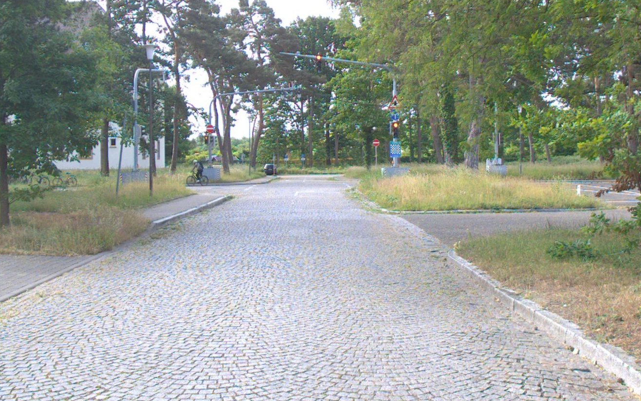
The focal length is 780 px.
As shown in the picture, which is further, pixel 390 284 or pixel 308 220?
pixel 308 220

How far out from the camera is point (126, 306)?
868 centimetres

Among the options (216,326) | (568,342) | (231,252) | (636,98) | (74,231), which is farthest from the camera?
(74,231)

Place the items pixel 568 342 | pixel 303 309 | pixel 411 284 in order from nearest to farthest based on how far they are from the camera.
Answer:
pixel 568 342, pixel 303 309, pixel 411 284

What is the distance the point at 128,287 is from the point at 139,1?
4888cm

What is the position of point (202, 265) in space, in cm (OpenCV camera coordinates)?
(-178, 93, 1184)

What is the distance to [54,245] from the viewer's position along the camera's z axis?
1473 cm

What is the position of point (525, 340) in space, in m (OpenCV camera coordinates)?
(1.79, 1.16, 6.88)

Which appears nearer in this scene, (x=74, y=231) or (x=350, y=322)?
(x=350, y=322)

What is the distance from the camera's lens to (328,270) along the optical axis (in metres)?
11.3

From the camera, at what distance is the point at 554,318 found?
7430 mm

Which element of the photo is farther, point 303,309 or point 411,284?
point 411,284

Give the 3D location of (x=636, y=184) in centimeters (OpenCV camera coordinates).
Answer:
(397, -19, 979)

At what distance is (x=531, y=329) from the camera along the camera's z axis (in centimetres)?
727

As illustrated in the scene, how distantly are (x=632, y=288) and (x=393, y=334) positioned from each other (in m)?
2.32

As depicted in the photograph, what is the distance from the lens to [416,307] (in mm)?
8438

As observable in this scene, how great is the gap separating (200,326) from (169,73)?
52.0m

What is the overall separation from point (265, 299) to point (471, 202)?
1638cm

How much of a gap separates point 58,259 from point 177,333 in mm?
7335

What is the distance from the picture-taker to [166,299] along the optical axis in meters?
8.98

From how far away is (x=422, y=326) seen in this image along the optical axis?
288 inches

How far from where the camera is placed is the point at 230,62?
211 ft

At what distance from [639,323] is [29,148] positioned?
12.9 metres
